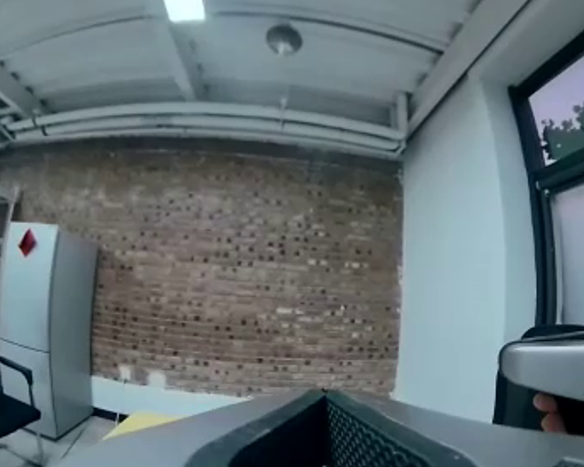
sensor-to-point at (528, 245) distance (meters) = 0.98
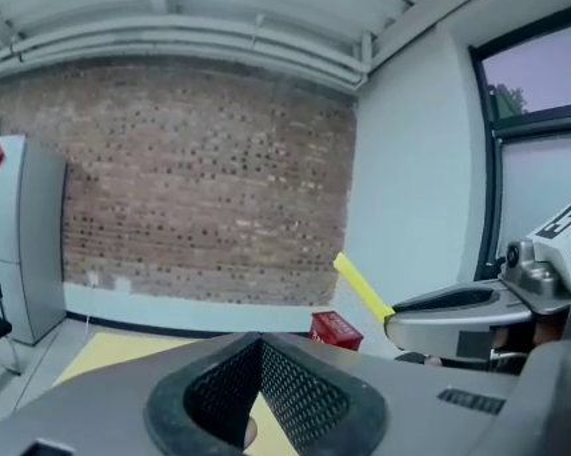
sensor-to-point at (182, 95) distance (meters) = 1.35
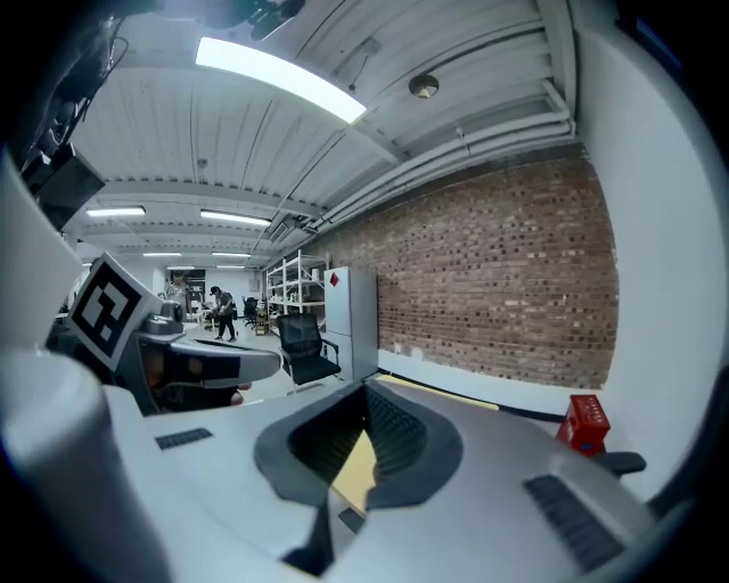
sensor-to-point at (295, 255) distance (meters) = 4.28
